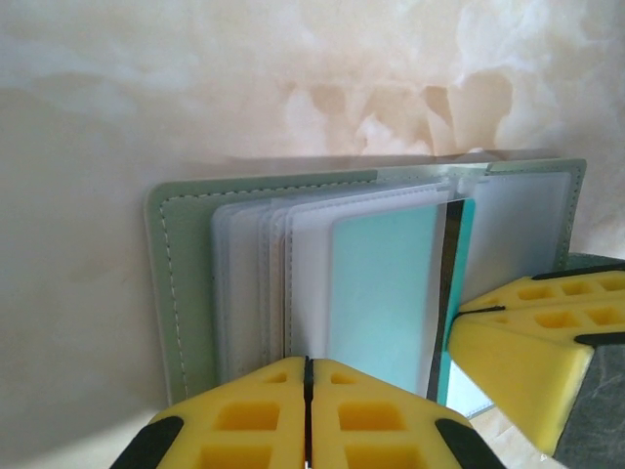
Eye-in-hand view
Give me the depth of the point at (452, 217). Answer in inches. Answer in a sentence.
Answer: In this image, the depth of the point at (452, 217) is roughly 4.5 in.
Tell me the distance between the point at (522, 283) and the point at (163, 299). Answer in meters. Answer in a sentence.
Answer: The vector from the point at (522, 283) to the point at (163, 299) has a length of 0.122 m.
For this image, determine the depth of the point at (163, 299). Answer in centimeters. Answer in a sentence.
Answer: The point at (163, 299) lies at roughly 8.3 cm from the camera.
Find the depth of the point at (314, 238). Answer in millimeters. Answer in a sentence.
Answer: The point at (314, 238) has a depth from the camera of 90 mm.
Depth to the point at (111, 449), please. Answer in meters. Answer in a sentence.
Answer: The point at (111, 449) appears at a camera distance of 0.088 m.
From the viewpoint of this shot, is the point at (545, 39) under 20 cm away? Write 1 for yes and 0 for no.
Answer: 1
